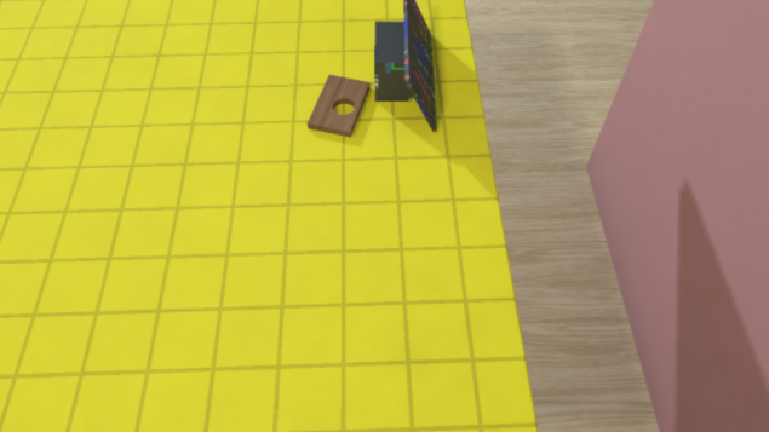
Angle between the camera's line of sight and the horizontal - 57 degrees
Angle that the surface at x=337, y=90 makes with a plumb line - 90 degrees
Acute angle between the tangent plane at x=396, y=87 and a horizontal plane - 90 degrees
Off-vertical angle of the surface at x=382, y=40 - 90 degrees
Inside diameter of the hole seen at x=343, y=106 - 25mm
